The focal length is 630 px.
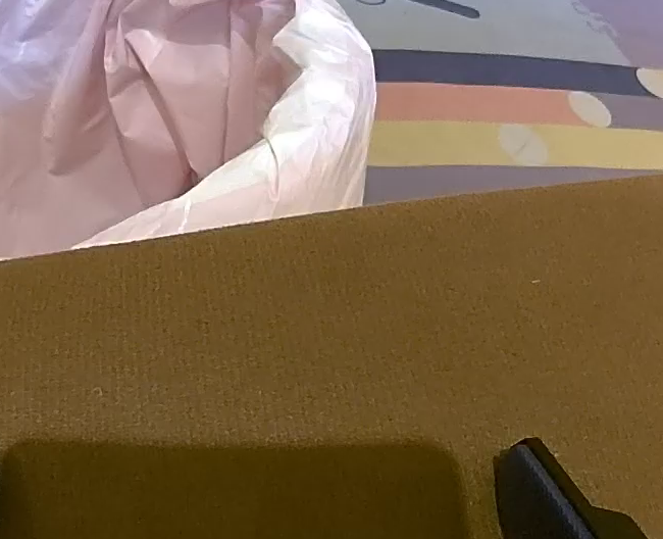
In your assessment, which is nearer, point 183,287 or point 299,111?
point 183,287

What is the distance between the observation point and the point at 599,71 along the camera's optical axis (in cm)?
73.7

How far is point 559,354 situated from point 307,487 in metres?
0.06

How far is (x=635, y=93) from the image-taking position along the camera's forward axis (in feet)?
2.36

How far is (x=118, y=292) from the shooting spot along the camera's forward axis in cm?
12.6

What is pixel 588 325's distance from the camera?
13.3 centimetres

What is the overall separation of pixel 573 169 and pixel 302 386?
22.49 inches

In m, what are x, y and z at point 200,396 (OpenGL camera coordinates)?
(-0.024, -0.024, -0.114)

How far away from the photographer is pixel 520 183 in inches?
23.23

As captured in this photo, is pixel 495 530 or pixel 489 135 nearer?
pixel 495 530

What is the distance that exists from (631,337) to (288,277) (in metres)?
0.08

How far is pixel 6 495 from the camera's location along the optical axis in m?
0.10

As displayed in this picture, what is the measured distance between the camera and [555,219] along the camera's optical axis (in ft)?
0.50

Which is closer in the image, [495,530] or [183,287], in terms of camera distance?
[495,530]

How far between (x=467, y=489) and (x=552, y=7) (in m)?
0.90

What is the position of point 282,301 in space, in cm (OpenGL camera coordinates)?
(-1.0, -0.7, -12.9)

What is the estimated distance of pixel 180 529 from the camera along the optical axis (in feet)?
0.32
